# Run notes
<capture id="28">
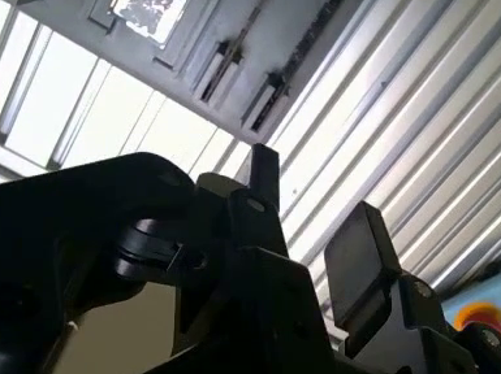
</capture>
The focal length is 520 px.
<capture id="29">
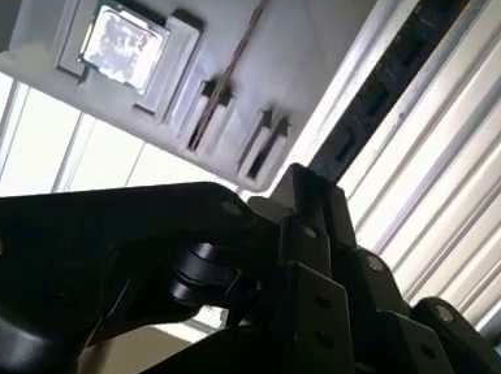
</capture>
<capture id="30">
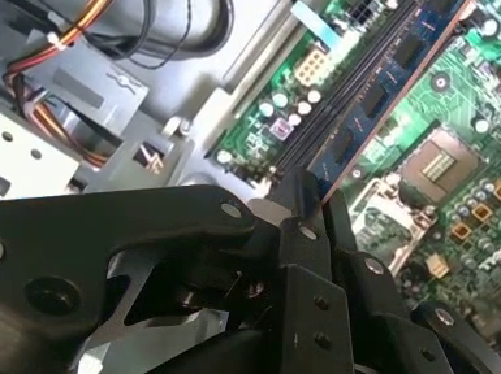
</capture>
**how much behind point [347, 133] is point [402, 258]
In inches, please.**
about 7.1 inches

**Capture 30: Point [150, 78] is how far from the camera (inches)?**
about 12.8 inches

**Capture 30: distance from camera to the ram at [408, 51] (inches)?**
about 5.8 inches

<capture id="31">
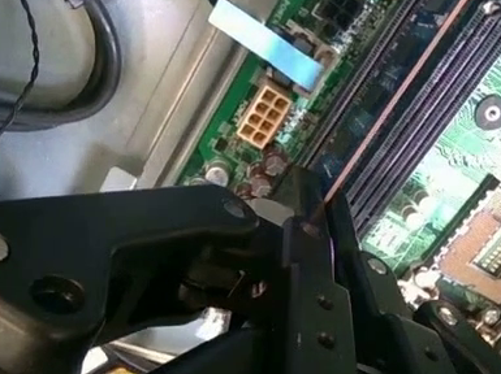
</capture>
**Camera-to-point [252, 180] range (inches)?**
about 6.7 inches

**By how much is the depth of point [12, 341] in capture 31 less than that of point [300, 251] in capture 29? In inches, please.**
1.6 inches

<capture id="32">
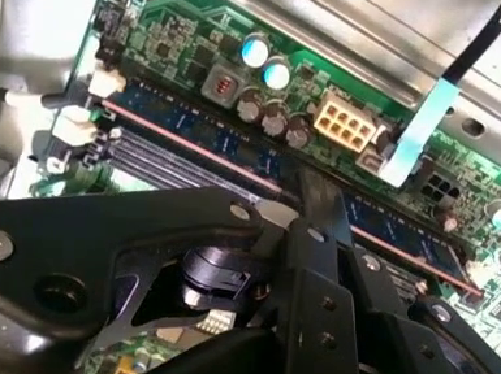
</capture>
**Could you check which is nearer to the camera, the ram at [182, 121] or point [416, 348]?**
point [416, 348]

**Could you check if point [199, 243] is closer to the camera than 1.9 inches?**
no

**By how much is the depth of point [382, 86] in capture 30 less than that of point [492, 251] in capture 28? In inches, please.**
9.4 inches

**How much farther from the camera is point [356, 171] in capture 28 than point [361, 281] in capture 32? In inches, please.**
10.0 inches

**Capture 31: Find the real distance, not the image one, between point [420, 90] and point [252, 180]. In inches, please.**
about 2.4 inches

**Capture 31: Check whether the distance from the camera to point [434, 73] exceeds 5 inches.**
yes

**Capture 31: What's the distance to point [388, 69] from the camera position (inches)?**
about 6.3 inches

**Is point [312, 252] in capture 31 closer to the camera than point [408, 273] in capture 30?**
yes

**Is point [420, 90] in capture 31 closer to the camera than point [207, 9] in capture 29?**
yes

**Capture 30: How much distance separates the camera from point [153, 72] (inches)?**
about 12.7 inches

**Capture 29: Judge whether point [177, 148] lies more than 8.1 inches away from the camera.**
yes

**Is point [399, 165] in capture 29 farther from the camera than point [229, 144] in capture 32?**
yes

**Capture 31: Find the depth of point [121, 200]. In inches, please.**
about 3.8 inches

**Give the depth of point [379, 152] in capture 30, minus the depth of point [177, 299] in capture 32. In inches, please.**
8.4 inches

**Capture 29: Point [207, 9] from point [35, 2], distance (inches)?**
about 3.4 inches

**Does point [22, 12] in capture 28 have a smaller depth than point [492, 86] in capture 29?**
no

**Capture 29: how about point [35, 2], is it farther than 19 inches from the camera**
no

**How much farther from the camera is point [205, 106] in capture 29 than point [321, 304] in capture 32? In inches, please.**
7.3 inches

